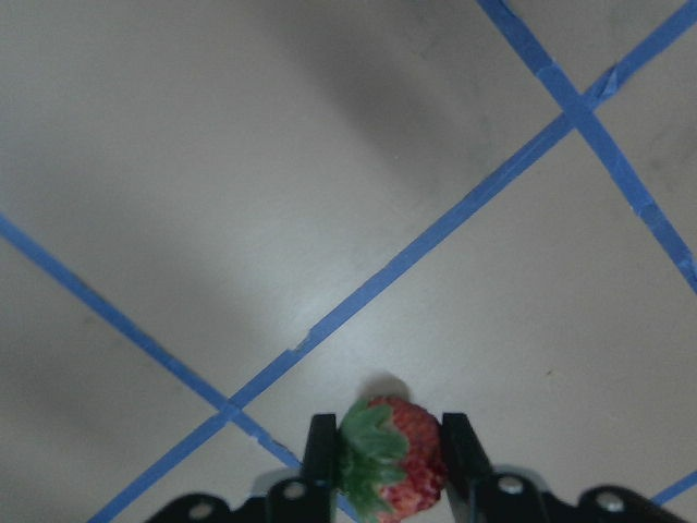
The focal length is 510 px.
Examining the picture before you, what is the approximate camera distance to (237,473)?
12.08 inches

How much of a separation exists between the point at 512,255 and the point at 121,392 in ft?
0.746

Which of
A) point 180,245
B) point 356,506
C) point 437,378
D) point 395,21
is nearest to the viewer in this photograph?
point 356,506

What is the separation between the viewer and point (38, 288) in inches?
10.29

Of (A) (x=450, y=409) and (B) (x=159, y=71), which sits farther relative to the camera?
(A) (x=450, y=409)

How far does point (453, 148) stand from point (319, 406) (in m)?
0.161

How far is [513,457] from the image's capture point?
1.009ft

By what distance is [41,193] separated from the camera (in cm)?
24.4

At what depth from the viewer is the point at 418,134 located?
23.8cm

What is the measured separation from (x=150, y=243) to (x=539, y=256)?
19.8 centimetres

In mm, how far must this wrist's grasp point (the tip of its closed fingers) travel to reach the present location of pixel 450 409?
144

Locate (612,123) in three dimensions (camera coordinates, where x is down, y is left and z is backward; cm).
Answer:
(-6.6, -12.4, -23.8)

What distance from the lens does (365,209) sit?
0.251m

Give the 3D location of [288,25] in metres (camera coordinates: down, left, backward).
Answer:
(-0.103, 0.027, -0.220)

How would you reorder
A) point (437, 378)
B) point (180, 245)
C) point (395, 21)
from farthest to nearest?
point (437, 378) → point (180, 245) → point (395, 21)

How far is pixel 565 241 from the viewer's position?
10.19 inches

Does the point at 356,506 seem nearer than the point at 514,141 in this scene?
Yes

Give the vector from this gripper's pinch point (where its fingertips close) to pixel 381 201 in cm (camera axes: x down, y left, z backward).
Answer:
(-8.8, -0.3, -8.9)

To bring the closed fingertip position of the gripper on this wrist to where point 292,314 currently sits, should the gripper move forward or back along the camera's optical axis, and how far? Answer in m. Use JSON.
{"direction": "forward", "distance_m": 0.110}

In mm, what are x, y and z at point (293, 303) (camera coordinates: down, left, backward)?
(21, 30, -268)

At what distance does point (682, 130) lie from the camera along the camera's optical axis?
240 mm

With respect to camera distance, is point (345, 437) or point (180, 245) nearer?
point (345, 437)

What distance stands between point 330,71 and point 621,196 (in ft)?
0.508

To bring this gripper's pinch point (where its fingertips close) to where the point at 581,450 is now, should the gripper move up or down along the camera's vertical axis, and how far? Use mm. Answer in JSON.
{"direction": "down", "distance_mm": 56}

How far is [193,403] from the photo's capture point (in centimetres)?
28.9

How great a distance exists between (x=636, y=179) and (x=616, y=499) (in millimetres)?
191

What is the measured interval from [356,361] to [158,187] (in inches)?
5.41
